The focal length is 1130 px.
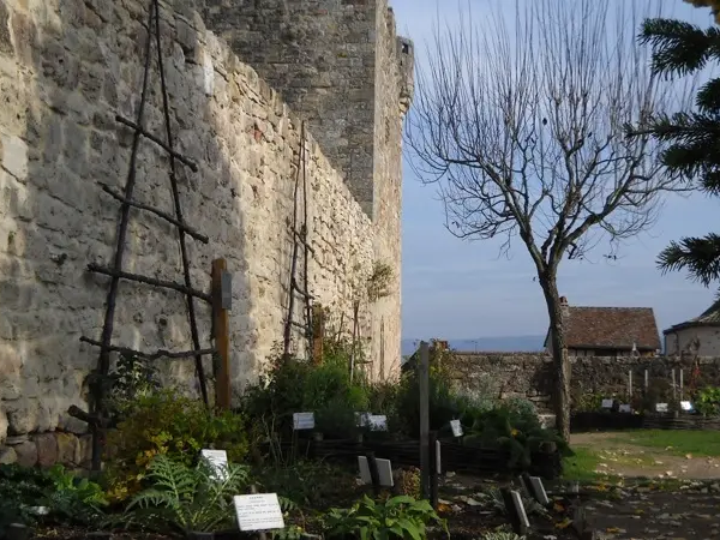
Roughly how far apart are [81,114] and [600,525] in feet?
13.5

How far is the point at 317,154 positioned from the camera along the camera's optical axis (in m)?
11.5

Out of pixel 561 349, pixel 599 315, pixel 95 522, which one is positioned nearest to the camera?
pixel 95 522

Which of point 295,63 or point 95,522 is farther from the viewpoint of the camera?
point 295,63

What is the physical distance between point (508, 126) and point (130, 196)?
30.6 ft

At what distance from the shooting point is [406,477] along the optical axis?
290 inches

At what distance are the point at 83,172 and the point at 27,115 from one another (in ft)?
2.21

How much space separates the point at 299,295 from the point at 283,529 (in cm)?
644

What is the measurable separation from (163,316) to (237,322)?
1.55m

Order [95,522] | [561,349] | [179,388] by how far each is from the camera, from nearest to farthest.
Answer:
[95,522] < [179,388] < [561,349]

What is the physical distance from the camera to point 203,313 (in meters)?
7.76

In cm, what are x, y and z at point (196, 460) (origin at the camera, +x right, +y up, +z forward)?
(-78, -90, 541)

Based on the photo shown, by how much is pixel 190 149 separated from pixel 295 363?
8.76ft

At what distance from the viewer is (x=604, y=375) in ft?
74.0

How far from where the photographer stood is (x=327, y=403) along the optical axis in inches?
339

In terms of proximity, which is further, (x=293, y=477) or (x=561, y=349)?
(x=561, y=349)

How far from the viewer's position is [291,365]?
926 cm

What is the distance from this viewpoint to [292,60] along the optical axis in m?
15.3

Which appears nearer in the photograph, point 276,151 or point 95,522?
point 95,522

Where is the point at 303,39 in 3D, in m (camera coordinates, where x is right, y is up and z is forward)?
(-0.76, 3.10, 15.24)

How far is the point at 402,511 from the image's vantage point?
16.0 feet

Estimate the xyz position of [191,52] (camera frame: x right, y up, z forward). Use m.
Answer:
(-1.11, 1.44, 7.53)

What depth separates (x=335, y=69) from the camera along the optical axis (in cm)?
1531
